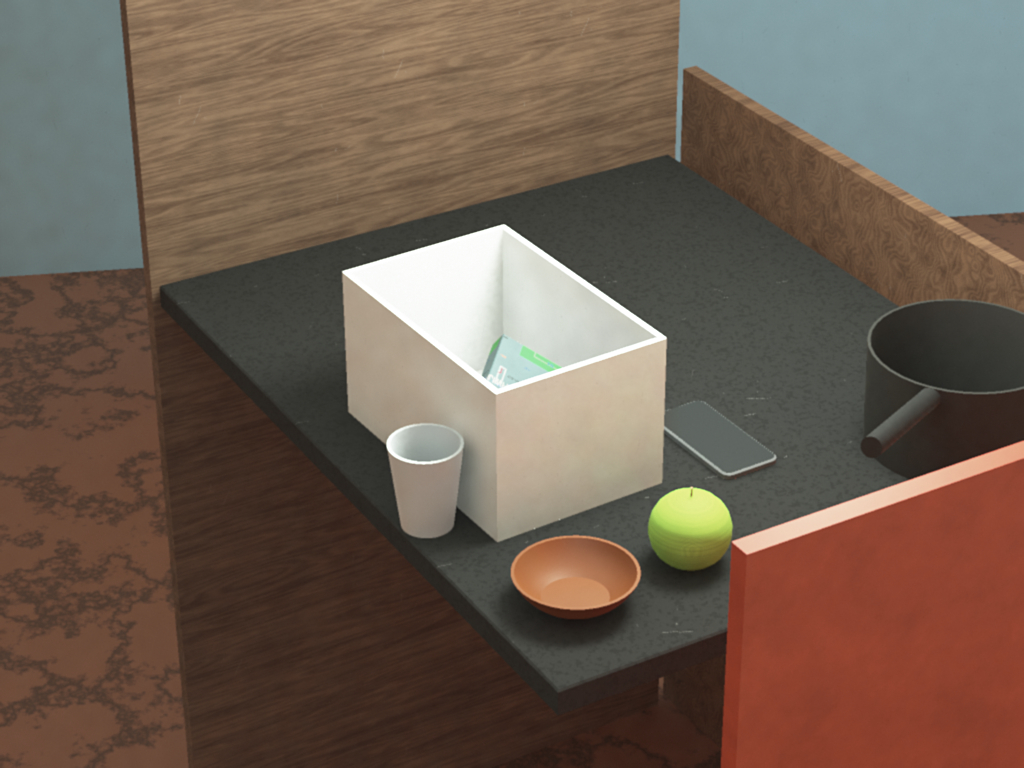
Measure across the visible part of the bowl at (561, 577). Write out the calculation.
True size ≈ 12.0 cm
Edges: (512, 577), (639, 577)
Size in the image = 639 - 512 = 127 px
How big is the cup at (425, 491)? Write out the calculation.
True size ≈ 11.3 cm
Edges: (425, 423), (425, 537)
Size in the image = 537 - 423 = 114 px
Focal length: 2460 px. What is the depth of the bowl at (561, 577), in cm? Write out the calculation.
Depth = focal length · true size / size in the image = 2460 · 12.0 / 127 = 232.4 cm
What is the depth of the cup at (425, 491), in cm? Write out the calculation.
Depth = focal length · true size / size in the image = 2460 · 11.3 / 114 = 243.8 cm
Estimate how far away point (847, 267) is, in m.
2.979
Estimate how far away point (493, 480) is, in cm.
239.9
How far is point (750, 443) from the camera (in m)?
2.572
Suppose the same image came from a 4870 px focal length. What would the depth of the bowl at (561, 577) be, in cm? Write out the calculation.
Depth = focal length · true size / size in the image = 4870 · 12.0 / 127 = 460.2 cm
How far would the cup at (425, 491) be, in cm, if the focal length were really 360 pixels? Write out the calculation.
Depth = focal length · true size / size in the image = 360 · 11.3 / 114 = 35.7 cm
